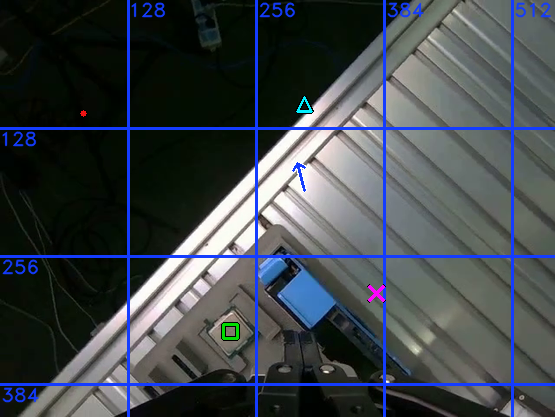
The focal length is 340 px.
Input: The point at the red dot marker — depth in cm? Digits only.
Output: 117.7
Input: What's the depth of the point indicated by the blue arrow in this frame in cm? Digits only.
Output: 35.2
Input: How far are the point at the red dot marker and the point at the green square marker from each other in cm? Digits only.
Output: 115.3
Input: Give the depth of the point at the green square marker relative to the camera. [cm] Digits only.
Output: 32.3
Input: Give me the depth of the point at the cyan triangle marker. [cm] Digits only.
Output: 120.6
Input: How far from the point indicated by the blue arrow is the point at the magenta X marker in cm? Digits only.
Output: 15.4
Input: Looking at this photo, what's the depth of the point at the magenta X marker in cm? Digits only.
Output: 34.4
